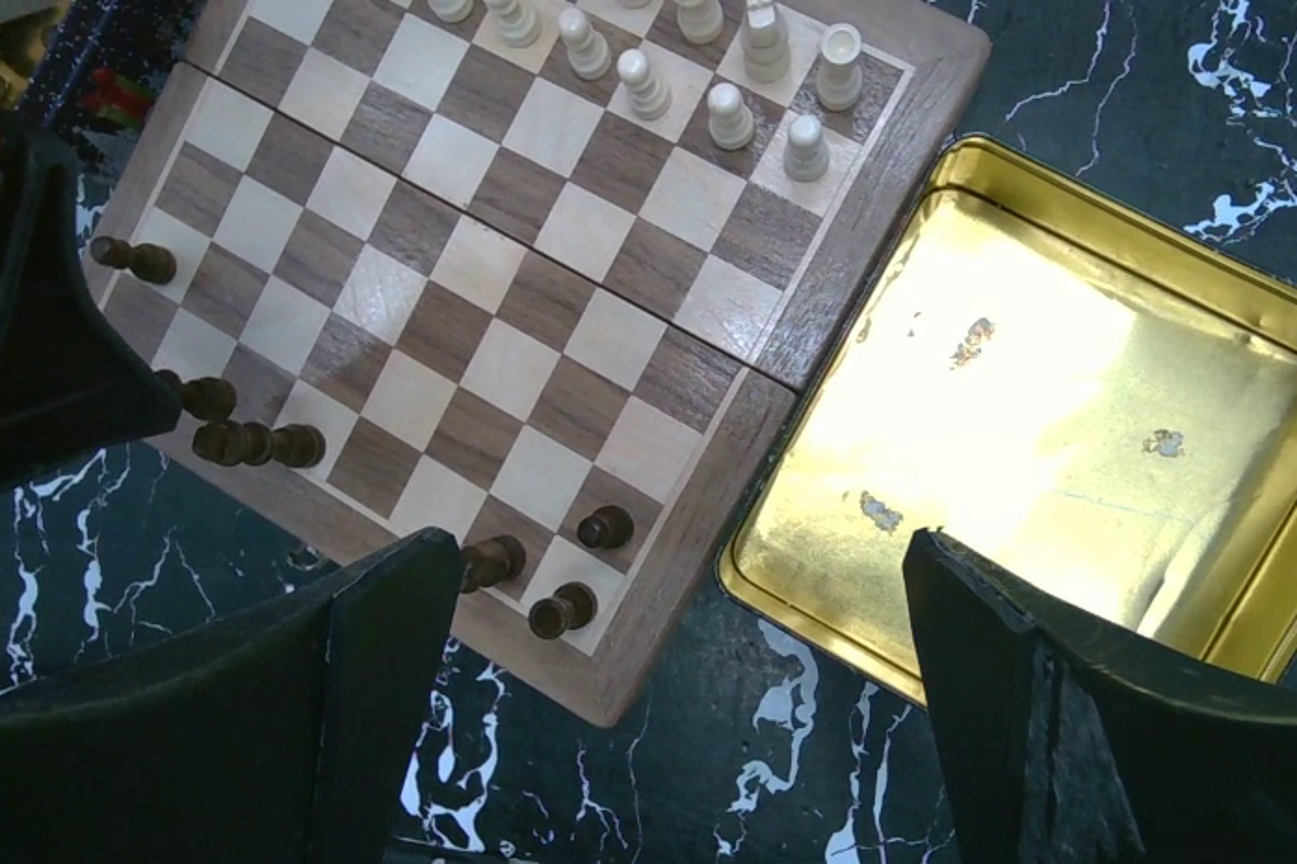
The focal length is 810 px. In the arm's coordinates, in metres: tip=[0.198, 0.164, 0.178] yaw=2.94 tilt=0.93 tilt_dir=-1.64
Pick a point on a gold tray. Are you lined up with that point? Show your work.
Gold tray: at (1117, 428)
Where the gripper would land if lowered vertically: (769, 517)
Error right in the image ≈ 0.127 m
Error up in the image ≈ 0.032 m
Image right, in the arm's axes = (cos(yaw), sin(yaw)) = (cos(2.94), sin(2.94)) = (-0.980, 0.200)
Image up, in the arm's axes = (-sin(yaw), cos(yaw)) = (-0.200, -0.980)
Move = error right × image right + error up × image up = 0.127 × (-0.980, 0.200) + 0.032 × (-0.200, -0.980) = (-0.131, -0.006) m
Goal = tip + move = (0.198, 0.164) + (-0.131, -0.006) = (0.067, 0.158) m
Length of the move = √((-0.131)² + (-0.006)²) = 0.131 m
Lined up (within 0.02 m)? 0.131 ≥ 0.02, so no
